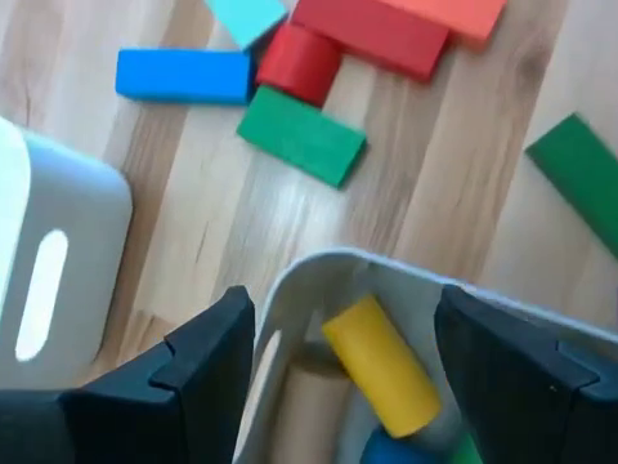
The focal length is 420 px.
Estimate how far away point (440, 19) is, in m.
0.195
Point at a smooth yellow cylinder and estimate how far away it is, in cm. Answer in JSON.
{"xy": [376, 356], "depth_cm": 18.4}
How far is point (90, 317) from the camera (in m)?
0.221
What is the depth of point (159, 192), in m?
0.235
